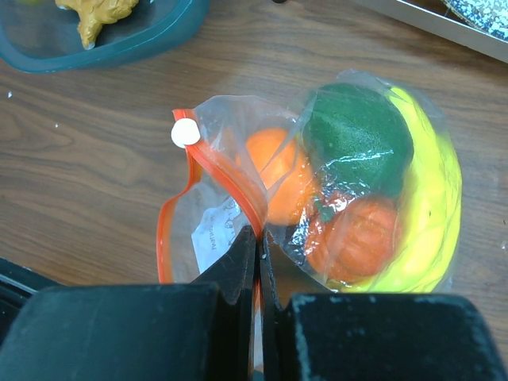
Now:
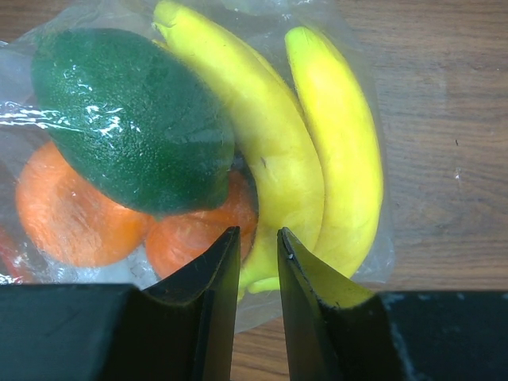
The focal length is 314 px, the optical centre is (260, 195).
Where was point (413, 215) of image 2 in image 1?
[466, 271]
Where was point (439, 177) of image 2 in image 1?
[489, 245]
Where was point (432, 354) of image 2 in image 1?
on the gripper
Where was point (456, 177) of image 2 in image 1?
[503, 247]
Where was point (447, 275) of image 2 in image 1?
[491, 325]
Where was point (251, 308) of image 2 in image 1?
hidden
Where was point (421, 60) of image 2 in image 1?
[481, 161]
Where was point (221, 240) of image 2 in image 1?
on the gripper
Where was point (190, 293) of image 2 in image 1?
on the gripper
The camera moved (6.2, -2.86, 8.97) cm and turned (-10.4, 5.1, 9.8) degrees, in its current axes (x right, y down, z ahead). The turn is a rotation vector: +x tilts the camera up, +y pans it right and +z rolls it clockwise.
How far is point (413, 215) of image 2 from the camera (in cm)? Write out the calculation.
In image 1: (466, 271)
Lens distortion: small
Corrected for the turn = (466, 271) rotated by (10.4, -5.1, -9.8) degrees = (430, 179)
Parallax in y = 179 - 215 = -36 px
Pixels from centre = 179 - 195 = -16 px
Depth = (focal length * move down - pixels from centre * move ahead) / parallax = (314 * (-2.86) - (-16) * 8.97) / (-36) = (-898.04 - (-143.52)) / (-36) = -754.52 / (-36) = 21.0 cm
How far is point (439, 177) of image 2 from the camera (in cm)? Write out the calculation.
In image 1: (489, 245)
Lens distortion: small
Corrected for the turn = (489, 245) rotated by (10.4, -5.1, -9.8) degrees = (449, 152)
Parallax in y = 152 - 177 = -25 px
Pixels from centre = 152 - 195 = -43 px
Depth = (focal length * move down - pixels from centre * move ahead) / parallax = (314 * (-2.86) - (-43) * 8.97) / (-25) = (-898.04 - (-385.71)) / (-25) = -512.33 / (-25) = 20.5 cm
